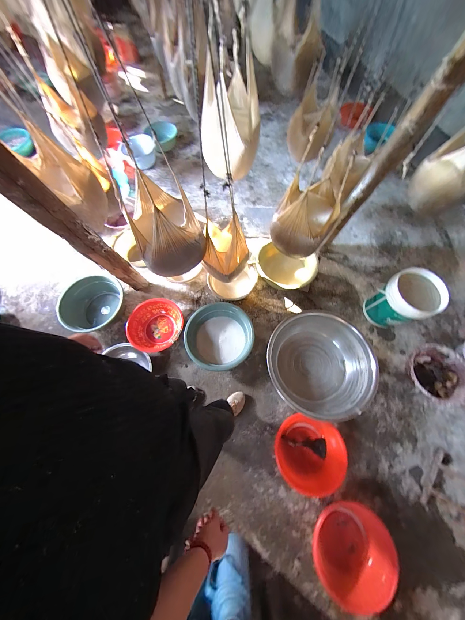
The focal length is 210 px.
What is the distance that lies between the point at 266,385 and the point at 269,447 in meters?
0.345

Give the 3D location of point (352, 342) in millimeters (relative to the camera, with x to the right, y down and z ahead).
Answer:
(768, 207, 1325)

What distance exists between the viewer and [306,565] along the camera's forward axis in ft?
3.434

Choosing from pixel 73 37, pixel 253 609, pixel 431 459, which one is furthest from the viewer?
pixel 73 37

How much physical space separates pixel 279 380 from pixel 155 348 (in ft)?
2.885

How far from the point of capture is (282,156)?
1584mm

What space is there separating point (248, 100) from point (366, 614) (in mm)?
2430

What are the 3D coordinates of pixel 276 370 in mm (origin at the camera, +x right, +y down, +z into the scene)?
(287, 388, 1337)

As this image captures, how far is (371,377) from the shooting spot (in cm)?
122.1

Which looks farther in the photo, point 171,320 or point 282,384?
point 171,320

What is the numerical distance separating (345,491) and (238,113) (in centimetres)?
215.6

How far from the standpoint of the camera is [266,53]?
1303 mm

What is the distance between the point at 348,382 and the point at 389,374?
1.164 ft

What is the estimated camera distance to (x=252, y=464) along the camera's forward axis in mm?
1202

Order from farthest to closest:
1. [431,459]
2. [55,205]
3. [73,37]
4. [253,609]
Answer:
[73,37], [431,459], [253,609], [55,205]

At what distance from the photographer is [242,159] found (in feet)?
4.819

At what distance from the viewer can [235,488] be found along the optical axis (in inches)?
45.34

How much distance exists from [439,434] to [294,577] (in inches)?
44.53

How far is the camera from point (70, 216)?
2.810 ft

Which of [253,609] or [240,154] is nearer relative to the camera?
[253,609]

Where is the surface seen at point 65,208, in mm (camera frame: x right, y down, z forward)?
(-676, -409, 839)

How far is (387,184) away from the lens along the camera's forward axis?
1501 millimetres
